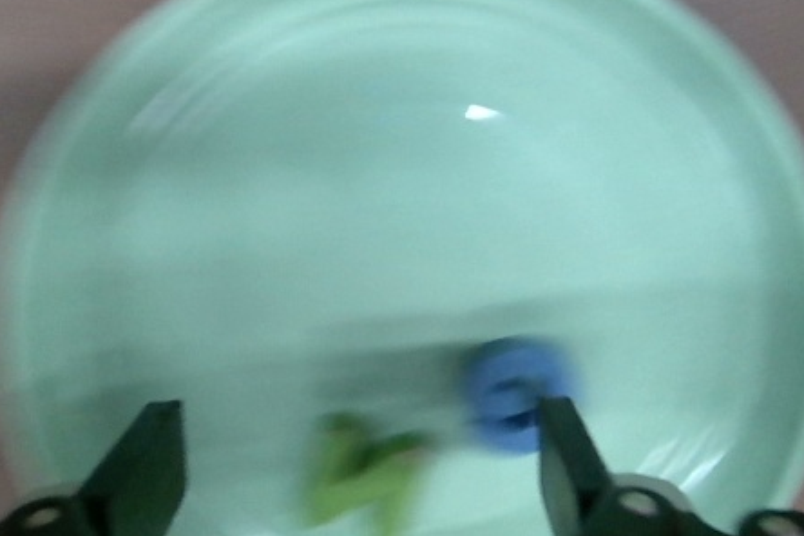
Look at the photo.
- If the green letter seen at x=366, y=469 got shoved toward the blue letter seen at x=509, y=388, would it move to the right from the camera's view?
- Yes.
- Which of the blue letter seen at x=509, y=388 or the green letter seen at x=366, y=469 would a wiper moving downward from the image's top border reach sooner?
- The blue letter.
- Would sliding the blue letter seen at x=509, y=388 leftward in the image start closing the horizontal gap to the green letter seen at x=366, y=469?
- Yes.
